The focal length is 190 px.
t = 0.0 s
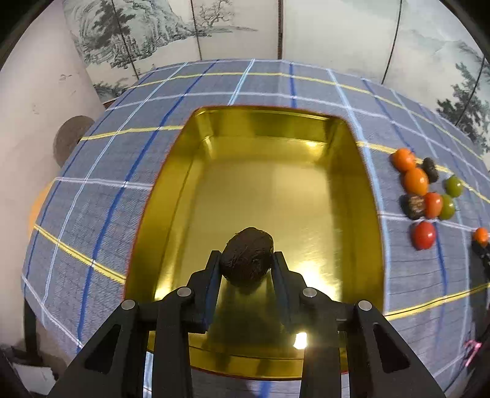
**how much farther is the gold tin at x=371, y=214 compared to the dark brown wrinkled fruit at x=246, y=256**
27 mm

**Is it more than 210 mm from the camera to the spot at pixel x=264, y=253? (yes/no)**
No

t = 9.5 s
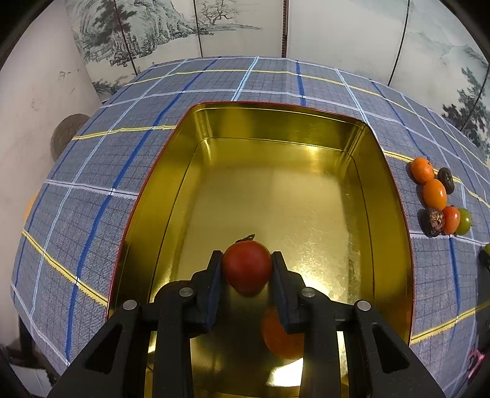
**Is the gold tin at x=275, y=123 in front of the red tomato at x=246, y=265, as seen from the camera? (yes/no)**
No

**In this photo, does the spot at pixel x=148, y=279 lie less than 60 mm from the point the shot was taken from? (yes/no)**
No

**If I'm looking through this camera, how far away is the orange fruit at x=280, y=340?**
85 mm

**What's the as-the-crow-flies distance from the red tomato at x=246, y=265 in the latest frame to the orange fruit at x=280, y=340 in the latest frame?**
49 mm

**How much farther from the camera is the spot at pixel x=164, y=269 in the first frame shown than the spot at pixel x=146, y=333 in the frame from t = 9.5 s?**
90 mm

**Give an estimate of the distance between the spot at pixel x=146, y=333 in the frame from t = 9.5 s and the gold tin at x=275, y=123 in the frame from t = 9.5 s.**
192 mm

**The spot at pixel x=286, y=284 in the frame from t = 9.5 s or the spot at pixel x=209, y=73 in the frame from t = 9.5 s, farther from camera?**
The spot at pixel x=209, y=73 in the frame from t = 9.5 s

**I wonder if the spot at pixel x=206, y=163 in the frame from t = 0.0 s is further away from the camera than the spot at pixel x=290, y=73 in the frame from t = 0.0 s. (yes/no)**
No

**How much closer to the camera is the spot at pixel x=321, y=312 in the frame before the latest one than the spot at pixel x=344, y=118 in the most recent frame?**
86 mm

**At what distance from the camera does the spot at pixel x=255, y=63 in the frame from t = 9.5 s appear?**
340 mm

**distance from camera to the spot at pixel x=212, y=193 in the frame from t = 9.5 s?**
165 mm

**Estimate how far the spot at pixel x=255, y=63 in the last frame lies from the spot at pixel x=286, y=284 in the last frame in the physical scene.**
448 mm

